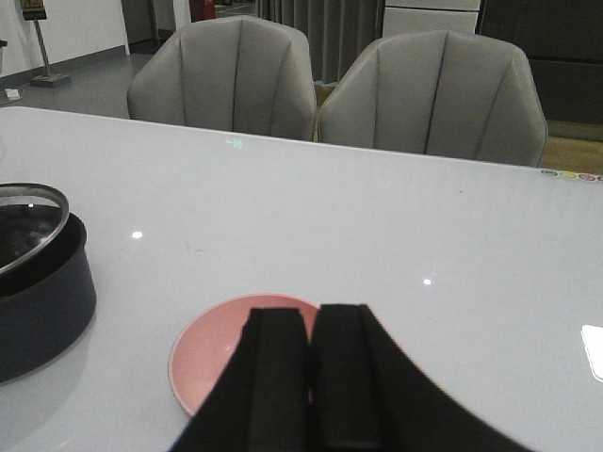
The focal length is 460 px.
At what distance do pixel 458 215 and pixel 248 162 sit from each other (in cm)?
35.8

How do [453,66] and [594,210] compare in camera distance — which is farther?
[453,66]

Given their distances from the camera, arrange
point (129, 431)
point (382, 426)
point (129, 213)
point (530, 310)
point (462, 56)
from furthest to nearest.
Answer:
point (462, 56) > point (129, 213) > point (530, 310) > point (129, 431) > point (382, 426)

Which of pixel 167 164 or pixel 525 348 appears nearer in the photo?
pixel 525 348

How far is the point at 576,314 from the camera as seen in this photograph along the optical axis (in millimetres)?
479

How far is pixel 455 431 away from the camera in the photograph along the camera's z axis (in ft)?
0.23

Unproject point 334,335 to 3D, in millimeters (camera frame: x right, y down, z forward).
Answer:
(8, 26, 99)

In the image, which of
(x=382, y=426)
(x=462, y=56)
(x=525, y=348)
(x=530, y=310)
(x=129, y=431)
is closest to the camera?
(x=382, y=426)

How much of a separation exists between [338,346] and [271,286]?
0.42 m

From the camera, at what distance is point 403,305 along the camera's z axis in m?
0.49

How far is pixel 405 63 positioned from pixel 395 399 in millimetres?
1100

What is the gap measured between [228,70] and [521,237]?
0.86m

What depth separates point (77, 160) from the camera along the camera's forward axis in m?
0.80

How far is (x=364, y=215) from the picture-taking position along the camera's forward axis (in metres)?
0.65

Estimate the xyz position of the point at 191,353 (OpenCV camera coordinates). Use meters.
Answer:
(-0.084, 0.109, 0.366)

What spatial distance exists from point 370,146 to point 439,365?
2.518ft

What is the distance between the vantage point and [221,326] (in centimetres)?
39.2

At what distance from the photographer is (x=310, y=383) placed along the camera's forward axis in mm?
89

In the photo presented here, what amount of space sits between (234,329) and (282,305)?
0.04 m

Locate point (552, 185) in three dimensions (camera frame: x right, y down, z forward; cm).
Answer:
(39.6, -4.6, 73.0)

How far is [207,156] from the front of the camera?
823 mm

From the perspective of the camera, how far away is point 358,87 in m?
1.07
